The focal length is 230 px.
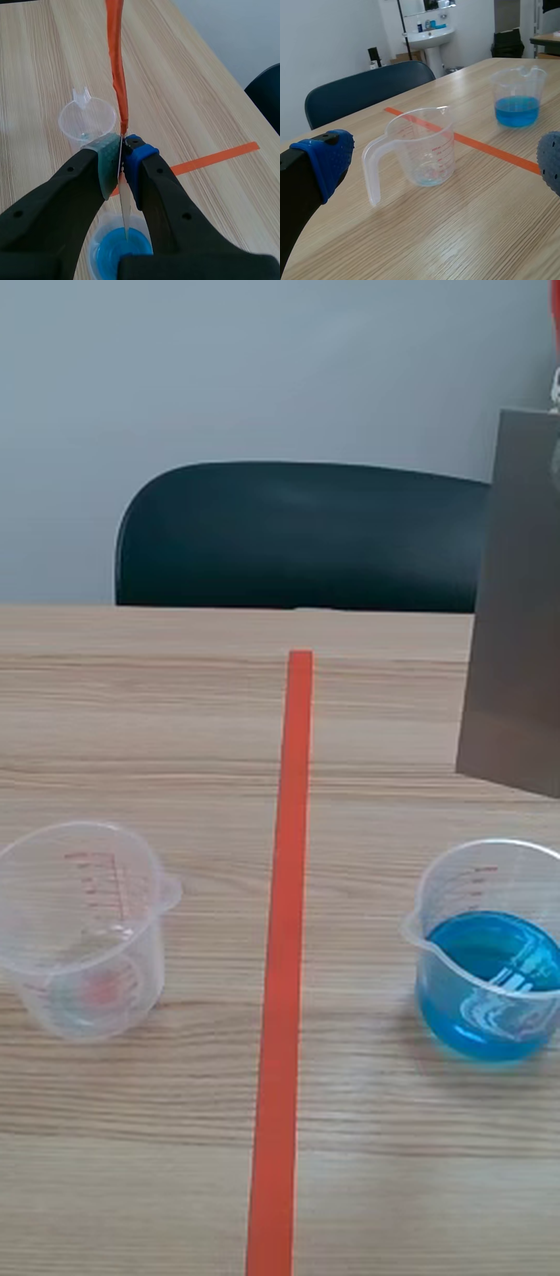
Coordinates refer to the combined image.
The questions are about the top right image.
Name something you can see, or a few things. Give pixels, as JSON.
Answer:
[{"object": "clear measuring cup", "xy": [421, 146]}]

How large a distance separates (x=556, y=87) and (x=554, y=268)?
18.24 inches

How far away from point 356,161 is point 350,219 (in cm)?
13.9

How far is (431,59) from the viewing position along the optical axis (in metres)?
2.589

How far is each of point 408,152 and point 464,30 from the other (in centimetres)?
265.3

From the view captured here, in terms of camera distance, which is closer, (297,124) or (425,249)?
(425,249)

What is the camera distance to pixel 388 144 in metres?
0.270

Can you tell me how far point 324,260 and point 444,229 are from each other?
13.4 cm

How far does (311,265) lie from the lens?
0.797ft

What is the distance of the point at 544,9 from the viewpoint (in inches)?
50.33

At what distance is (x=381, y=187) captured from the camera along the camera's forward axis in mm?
338

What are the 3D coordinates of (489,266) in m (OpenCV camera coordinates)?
(0.064, 0.116, 0.205)

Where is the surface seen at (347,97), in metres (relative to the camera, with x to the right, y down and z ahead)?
(-0.225, -0.134, 0.721)

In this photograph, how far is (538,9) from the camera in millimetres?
2364

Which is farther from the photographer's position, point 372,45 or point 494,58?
point 372,45

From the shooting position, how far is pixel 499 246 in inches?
8.68

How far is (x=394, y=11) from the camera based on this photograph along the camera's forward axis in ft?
8.026

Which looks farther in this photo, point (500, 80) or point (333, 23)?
point (333, 23)
